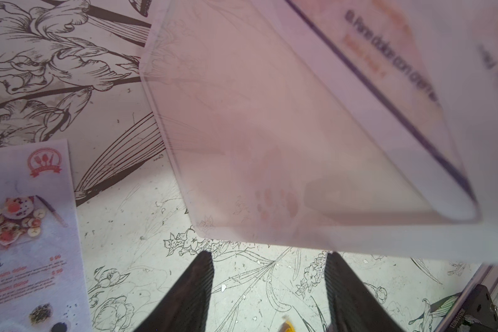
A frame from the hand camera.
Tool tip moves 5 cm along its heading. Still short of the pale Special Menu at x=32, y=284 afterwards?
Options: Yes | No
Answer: No
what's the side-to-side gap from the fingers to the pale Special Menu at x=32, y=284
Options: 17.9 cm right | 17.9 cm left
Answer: 17.9 cm left
